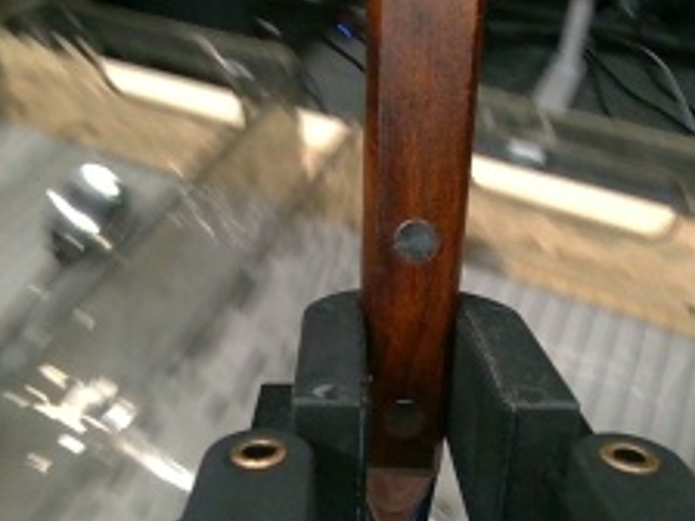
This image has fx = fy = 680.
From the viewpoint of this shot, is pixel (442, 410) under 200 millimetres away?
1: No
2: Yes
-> 2
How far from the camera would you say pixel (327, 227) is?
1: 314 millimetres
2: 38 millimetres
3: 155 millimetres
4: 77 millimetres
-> 1
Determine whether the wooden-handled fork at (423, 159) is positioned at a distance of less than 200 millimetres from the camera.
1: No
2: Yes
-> 2
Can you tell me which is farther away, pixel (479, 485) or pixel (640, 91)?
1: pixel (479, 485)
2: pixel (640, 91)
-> 2
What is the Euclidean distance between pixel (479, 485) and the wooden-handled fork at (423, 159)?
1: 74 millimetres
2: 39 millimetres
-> 2
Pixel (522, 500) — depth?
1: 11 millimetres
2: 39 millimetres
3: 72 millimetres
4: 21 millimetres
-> 3
